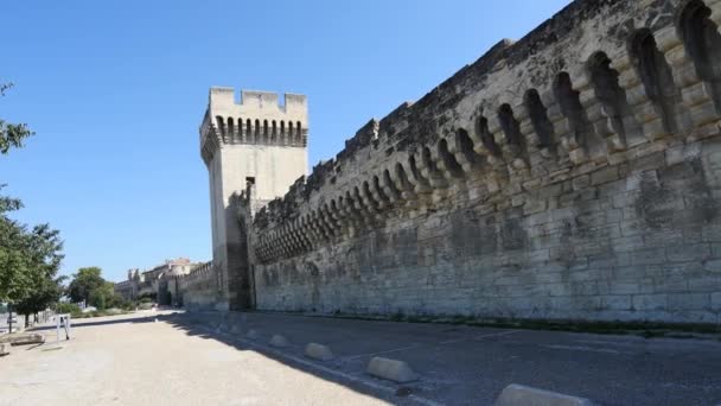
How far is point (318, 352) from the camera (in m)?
7.482
